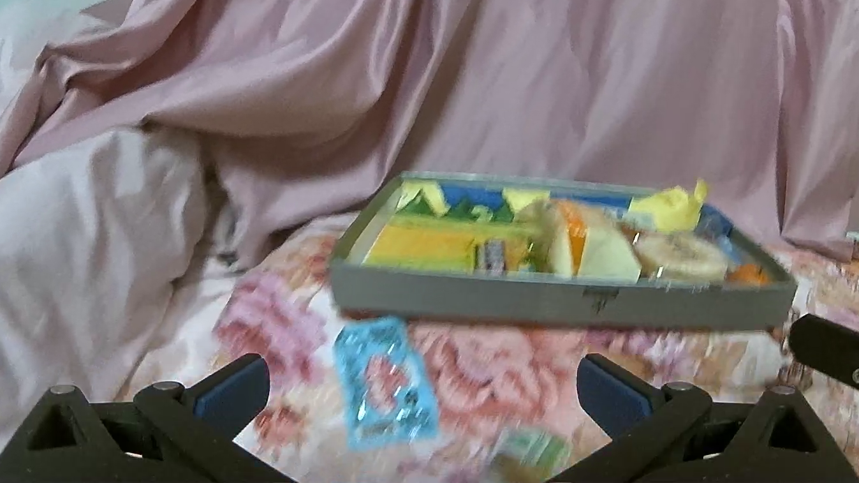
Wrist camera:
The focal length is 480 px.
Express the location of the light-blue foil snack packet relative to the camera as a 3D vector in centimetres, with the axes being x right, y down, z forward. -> -2.7, 10.6, 32.3
